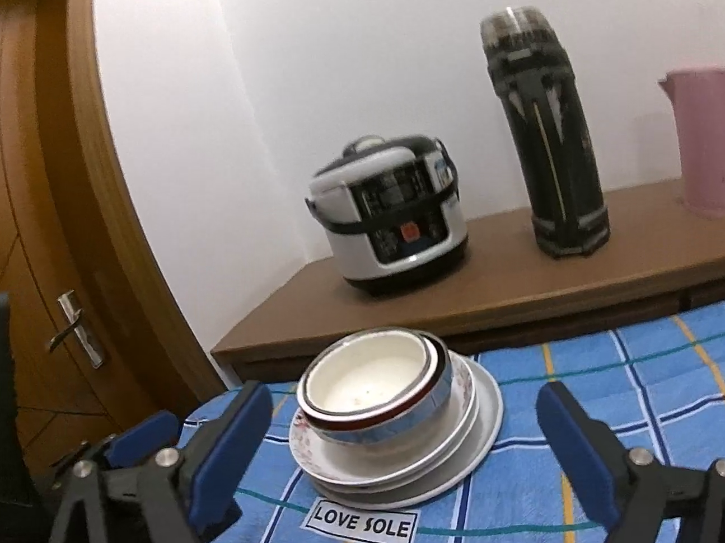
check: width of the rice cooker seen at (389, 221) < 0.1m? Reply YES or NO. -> NO
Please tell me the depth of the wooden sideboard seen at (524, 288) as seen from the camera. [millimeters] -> 378mm
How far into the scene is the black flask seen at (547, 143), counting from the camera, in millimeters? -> 338mm
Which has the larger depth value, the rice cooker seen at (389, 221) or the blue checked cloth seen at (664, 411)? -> the rice cooker
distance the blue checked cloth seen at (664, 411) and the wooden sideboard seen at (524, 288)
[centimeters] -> 21cm
